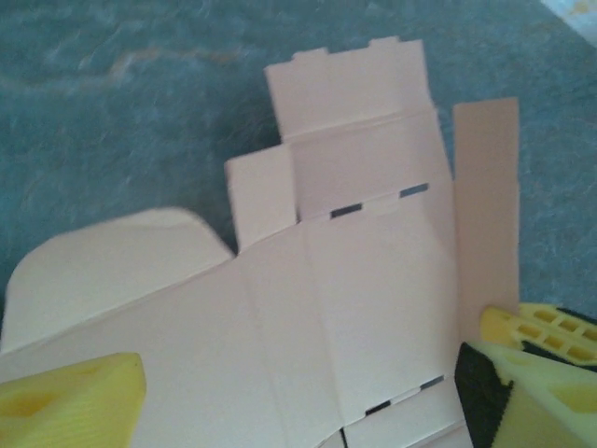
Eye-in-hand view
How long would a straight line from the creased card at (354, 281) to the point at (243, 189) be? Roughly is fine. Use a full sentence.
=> The 3D distance between the creased card at (354, 281) and the point at (243, 189) comes to 91 millimetres.
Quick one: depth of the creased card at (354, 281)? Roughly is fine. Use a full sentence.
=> The distance between the lens and the creased card at (354, 281) is 221 millimetres.
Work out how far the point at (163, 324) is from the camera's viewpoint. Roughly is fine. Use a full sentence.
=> Measured from the camera, the point at (163, 324) is 184 millimetres away.
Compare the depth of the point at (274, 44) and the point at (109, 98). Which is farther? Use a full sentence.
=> When the point at (274, 44) and the point at (109, 98) are compared by camera distance, the farther is the point at (274, 44).
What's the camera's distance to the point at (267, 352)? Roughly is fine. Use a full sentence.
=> Looking through the camera, the point at (267, 352) is about 210 millimetres away.
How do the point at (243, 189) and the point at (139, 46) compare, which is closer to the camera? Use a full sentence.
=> Comparing how far the point at (243, 189) and the point at (139, 46) are from the camera, the nearer is the point at (243, 189).
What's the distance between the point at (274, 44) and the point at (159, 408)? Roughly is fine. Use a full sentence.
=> The direct distance between the point at (274, 44) and the point at (159, 408) works out to 238 millimetres.
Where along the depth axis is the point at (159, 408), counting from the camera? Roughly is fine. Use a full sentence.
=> In this image, the depth of the point at (159, 408) is roughly 185 millimetres.
